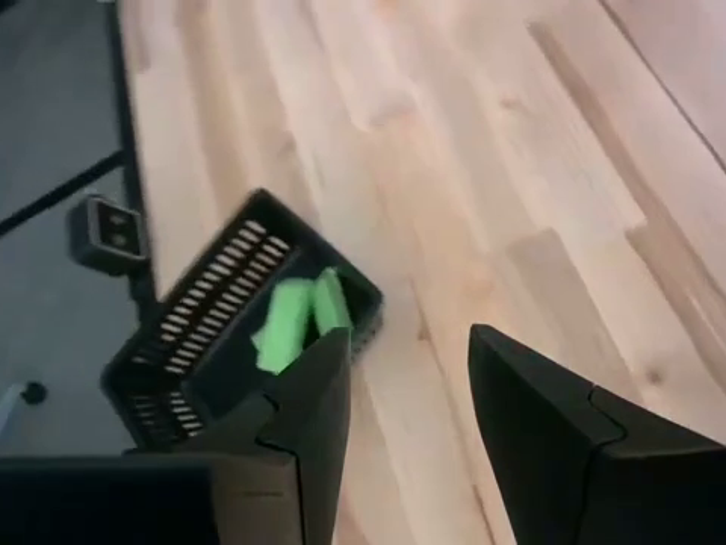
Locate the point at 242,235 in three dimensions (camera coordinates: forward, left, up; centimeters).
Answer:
(30.3, 7.3, 2.3)

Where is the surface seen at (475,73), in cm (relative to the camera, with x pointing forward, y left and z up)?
(32.3, -7.5, 13.2)

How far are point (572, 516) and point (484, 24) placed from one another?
1.108ft

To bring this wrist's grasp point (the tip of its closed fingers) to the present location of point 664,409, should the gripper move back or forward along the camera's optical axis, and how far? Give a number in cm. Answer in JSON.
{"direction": "forward", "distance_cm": 12.1}

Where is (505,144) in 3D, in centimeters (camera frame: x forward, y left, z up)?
(30.1, -8.8, 7.9)

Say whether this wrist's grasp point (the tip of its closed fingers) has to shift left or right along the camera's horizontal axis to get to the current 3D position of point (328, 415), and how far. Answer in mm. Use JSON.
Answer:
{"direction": "left", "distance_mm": 18}

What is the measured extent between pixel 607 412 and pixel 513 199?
9.37 inches

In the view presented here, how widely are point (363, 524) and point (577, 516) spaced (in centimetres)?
23.3

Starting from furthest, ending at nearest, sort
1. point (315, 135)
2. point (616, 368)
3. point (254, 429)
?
1. point (315, 135)
2. point (616, 368)
3. point (254, 429)

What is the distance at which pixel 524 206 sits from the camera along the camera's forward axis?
285mm

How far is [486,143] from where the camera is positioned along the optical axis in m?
0.306

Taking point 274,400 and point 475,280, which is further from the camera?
point 475,280

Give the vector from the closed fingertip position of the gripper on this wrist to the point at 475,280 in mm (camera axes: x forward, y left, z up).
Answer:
(175, -52, 13)

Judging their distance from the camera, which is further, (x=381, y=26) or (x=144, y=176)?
(x=144, y=176)

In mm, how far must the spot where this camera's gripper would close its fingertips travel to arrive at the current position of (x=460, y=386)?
173

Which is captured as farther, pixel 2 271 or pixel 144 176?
pixel 2 271

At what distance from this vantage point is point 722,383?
0.734 ft

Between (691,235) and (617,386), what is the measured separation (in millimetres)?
86

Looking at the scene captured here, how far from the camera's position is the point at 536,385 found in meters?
0.075

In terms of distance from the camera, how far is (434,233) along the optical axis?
11.92 inches

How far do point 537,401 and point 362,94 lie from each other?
319 mm

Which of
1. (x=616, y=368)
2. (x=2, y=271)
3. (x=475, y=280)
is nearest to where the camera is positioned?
(x=616, y=368)

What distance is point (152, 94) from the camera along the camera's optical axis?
1.469ft

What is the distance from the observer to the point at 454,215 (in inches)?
11.84

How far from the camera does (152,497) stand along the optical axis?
3.4cm

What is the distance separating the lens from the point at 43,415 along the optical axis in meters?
1.518

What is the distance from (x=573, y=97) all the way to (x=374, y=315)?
177 millimetres
